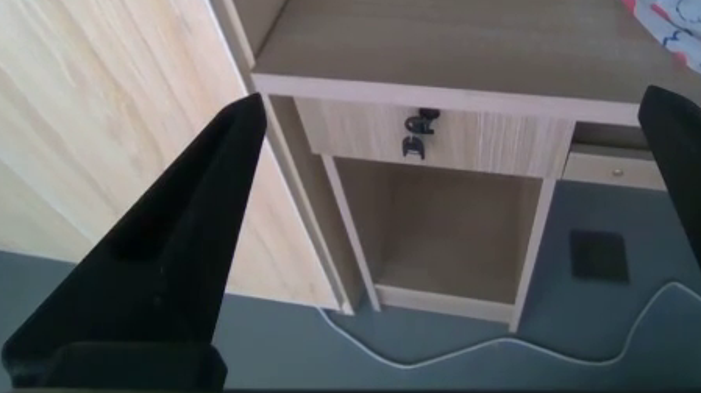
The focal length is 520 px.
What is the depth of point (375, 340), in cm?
101.1
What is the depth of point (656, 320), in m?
1.006
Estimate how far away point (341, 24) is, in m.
0.541
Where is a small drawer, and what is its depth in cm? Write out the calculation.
Pixel: (487, 142)
Opposite edges: (305, 126), (567, 149)
Apparent span = √((567 − 305)² + (149 − 126)²) = 263 px
Actual span ≈ 28.1 cm
Distance from the camera = focal length × actual span ÷ apparent span = 520 × 28.1 ÷ 263 = 55.6 cm
